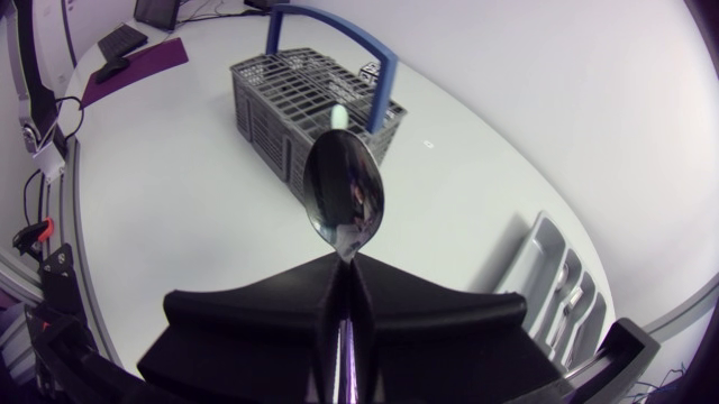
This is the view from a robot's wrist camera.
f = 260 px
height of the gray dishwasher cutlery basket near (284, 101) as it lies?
about 16.0 cm

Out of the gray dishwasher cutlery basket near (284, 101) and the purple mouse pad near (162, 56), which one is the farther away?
the purple mouse pad

